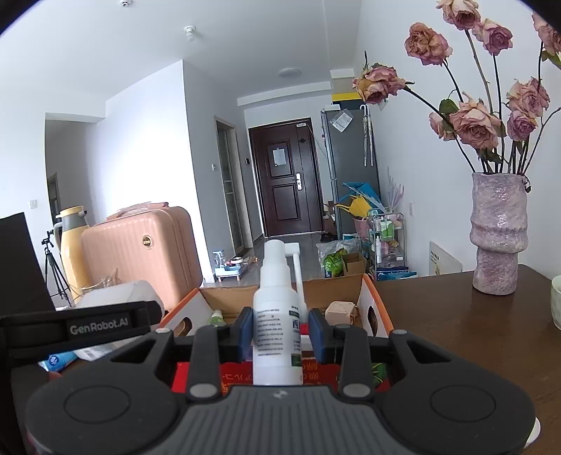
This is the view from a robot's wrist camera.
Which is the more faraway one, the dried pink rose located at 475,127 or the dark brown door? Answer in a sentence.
Of the dried pink rose located at 475,127 and the dark brown door, the more remote from the camera is the dark brown door.
